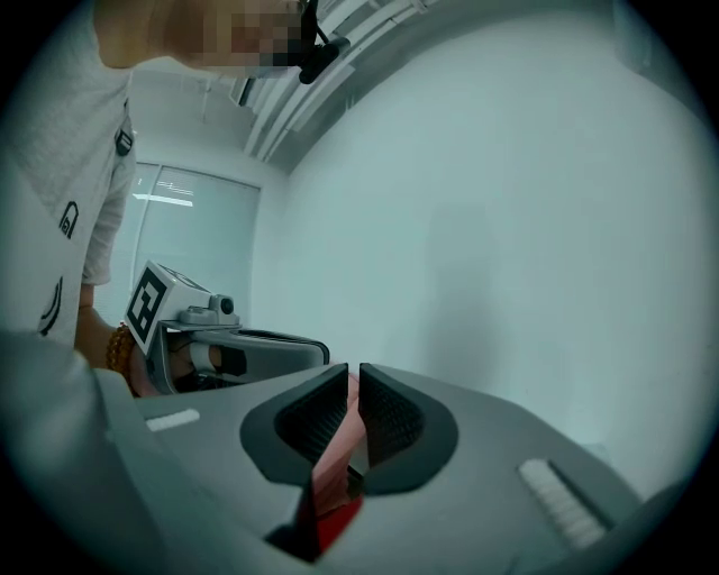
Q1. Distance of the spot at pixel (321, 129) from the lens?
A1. about 130.7 centimetres

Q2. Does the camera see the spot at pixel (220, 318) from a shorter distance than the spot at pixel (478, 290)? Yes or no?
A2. yes

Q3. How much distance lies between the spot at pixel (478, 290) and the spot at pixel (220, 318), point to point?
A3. about 57.9 centimetres

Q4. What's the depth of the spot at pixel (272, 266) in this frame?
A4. about 162.3 centimetres

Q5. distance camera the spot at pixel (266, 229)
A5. about 157.2 centimetres

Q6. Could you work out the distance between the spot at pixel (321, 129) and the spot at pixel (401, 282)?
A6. about 173.8 centimetres

